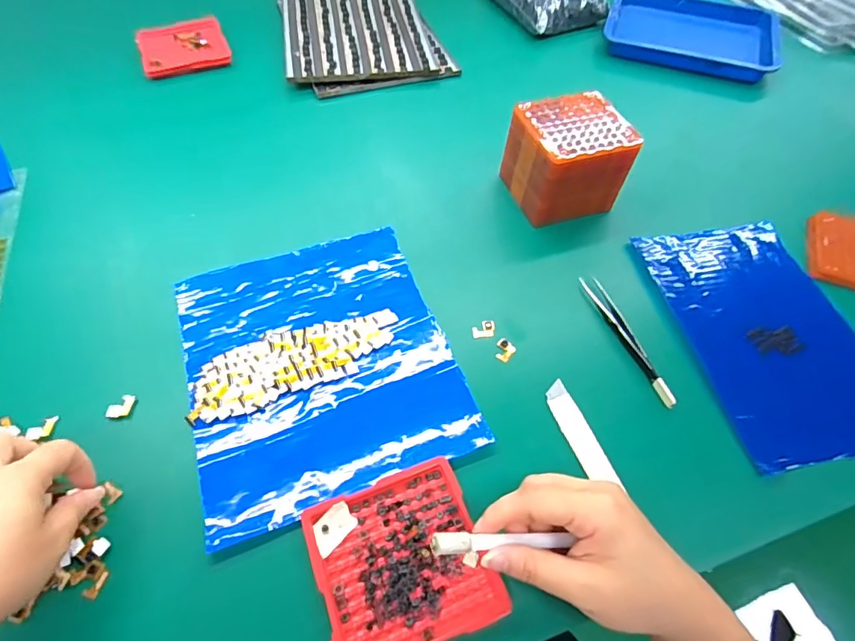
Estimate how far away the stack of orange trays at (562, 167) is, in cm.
47.6
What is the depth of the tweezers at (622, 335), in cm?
40.1
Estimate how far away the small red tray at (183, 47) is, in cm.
63.4
